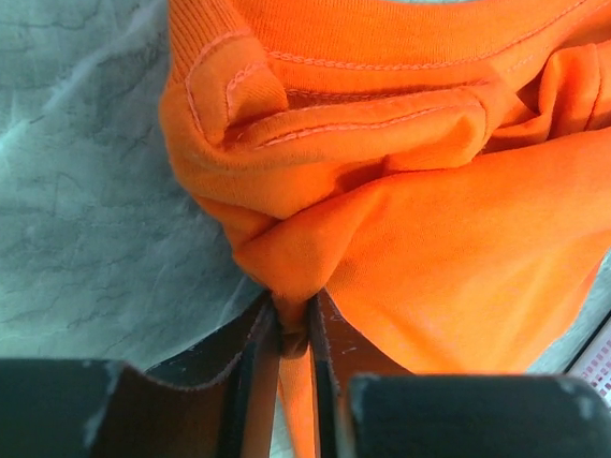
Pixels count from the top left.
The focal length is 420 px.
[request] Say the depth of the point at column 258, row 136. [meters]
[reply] 0.100 m.
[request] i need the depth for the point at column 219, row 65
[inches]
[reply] 3.5 in.
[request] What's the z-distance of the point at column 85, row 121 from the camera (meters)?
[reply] 0.091 m.
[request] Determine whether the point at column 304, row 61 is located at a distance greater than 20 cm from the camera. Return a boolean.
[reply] False
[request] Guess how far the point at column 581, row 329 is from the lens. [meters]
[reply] 0.472 m.
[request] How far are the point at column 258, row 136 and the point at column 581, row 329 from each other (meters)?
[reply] 0.515 m.
